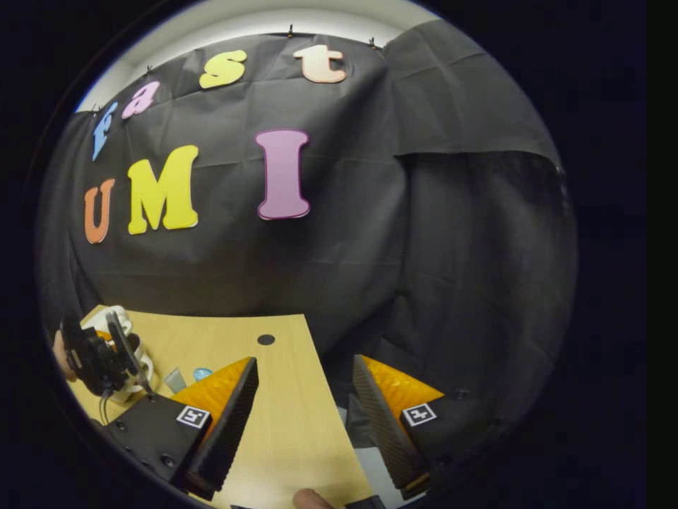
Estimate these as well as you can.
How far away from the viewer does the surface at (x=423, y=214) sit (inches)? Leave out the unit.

27.4

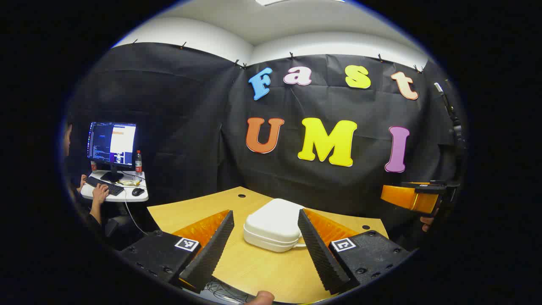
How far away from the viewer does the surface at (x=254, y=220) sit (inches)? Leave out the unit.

16.0

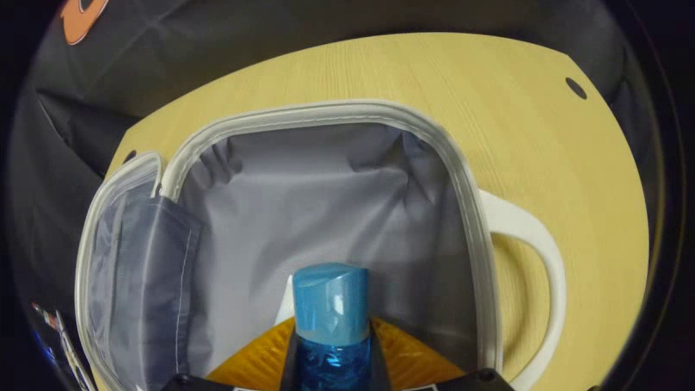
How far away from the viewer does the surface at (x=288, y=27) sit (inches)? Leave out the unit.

12.2

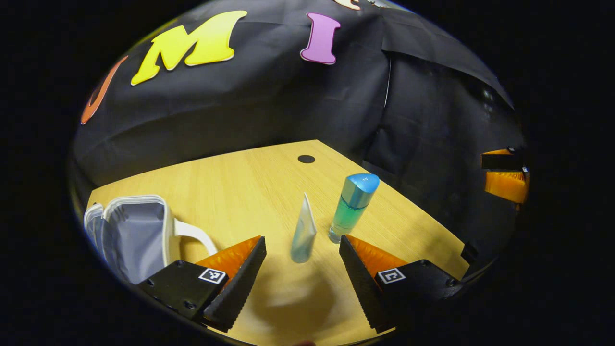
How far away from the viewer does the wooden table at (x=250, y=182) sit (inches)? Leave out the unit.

14.5

